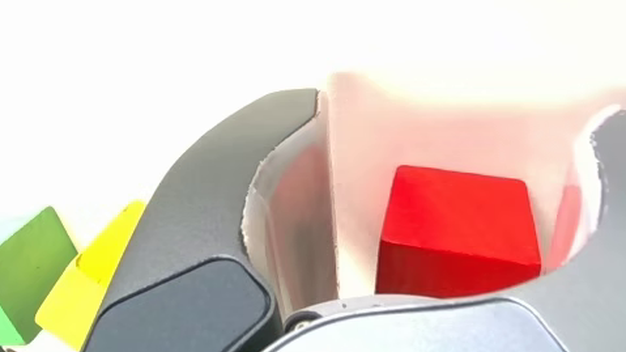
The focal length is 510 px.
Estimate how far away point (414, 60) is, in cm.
14.9
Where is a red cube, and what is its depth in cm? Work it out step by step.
Pixel: (455, 232)
Edges: (382, 228), (538, 239)
Size in the image = √((538 - 382)² + (239 - 228)²) = 156 px
Physical size ≈ 4.0 cm
Distance = focal length × physical size / size in the image = 510 × 4.0 / 156 = 13.1 cm
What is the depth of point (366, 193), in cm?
17.4
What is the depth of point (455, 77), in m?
0.149
